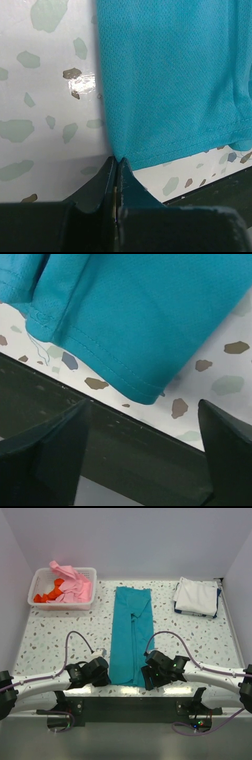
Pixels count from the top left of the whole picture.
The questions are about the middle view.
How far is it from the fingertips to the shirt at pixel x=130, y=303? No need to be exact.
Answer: 6 centimeters
